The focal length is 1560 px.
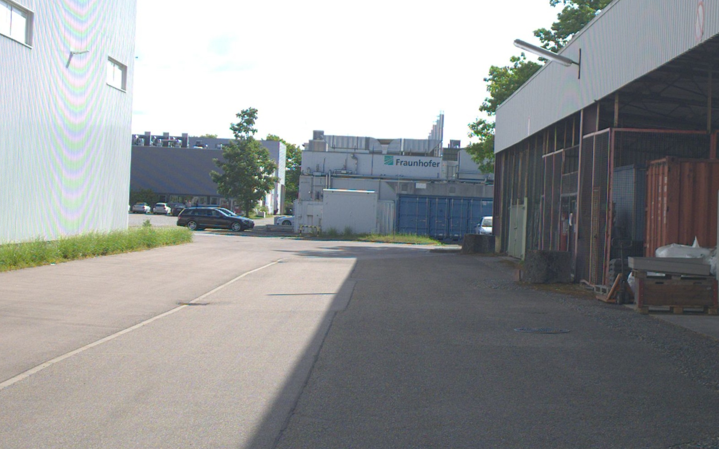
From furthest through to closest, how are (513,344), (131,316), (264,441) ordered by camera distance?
(131,316), (513,344), (264,441)

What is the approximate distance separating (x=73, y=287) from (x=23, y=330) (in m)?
9.03

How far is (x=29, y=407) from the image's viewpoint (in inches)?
472

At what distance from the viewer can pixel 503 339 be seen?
62.2 feet

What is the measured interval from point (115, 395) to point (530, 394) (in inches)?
138

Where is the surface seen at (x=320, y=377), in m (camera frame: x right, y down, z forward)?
(-0.36, 1.40, 14.35)

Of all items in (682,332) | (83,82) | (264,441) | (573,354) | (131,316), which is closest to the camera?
(264,441)

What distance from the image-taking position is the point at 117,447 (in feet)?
33.1

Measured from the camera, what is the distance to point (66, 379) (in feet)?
45.7

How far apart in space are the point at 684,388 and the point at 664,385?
0.21 meters

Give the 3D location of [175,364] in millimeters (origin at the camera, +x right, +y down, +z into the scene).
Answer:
(-1799, 1360, 15279)

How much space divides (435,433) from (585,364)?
5.37 m

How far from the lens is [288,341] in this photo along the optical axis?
1806 centimetres

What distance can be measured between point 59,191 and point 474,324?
27379mm

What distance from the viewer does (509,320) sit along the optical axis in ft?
73.9

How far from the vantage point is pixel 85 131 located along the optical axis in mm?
49686

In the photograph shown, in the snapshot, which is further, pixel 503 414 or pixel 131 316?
pixel 131 316

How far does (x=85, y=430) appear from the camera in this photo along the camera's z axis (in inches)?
426

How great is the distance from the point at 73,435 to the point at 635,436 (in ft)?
12.7

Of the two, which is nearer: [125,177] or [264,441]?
[264,441]

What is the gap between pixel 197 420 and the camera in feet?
37.3

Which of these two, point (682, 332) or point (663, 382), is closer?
point (663, 382)

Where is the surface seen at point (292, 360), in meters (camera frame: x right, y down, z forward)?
(-0.68, 1.36, 15.77)
